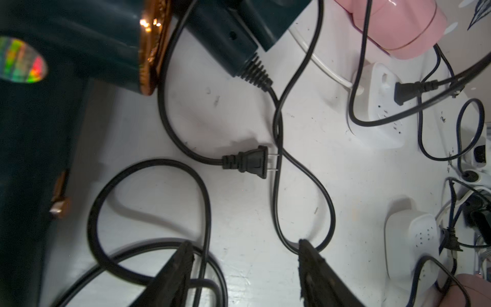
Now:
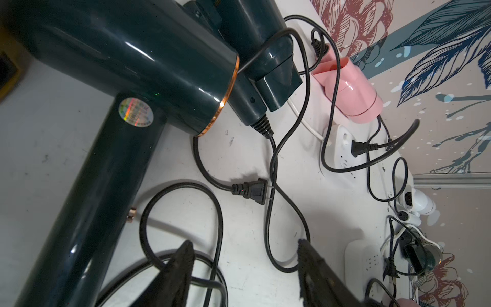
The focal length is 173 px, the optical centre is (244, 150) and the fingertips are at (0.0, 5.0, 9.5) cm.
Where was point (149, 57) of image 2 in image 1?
out of view
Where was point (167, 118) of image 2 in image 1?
[87, 70]
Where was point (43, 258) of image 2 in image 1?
out of view
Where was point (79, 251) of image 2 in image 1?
out of view
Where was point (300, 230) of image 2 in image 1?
[321, 206]
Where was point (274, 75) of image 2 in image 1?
out of view
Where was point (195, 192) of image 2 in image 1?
[170, 170]
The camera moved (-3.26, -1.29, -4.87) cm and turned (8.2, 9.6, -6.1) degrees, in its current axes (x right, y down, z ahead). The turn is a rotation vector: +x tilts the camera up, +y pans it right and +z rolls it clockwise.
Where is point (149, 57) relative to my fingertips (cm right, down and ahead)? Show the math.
In image 1: out of view, so can't triangulate
Depth by eye ≈ 9.9 cm
Right of the camera ≈ -5.4 cm
Down from the camera ≈ -5.0 cm
From the fingertips = (right, down, depth) - fingertips = (-5.4, -5.0, 9.9) - (0.0, 5.0, 9.5) = (-5.4, -10.0, 0.4) cm
Is that point where the fingertips would close? no
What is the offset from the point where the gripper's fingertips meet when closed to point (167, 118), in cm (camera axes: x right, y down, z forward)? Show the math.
In image 1: (87, 70)
Lens distortion: small
Corrected for the turn = (87, 70) rotated by (-8.2, -9.6, 6.1) degrees = (48, 68)
Shift in x = 48 - 167 = -119 px
Pixels from centre = 48 - 244 = -196 px
Depth = (focal length × move right - pixels from centre × move ahead) / shift = (173 × (-3.26) - (-196) × (-4.87)) / (-119) = (-563.98 - 954.52) / (-119) = -1518.5 / (-119) = 12.8 cm
Right of the camera ≈ -5.7 cm
Down from the camera ≈ -2.2 cm
From the fingertips = (right, down, depth) - fingertips = (-5.7, -2.2, 12.8) - (0.0, 5.0, 9.5) = (-5.7, -7.2, 3.3) cm
Is that point where the fingertips would close? no
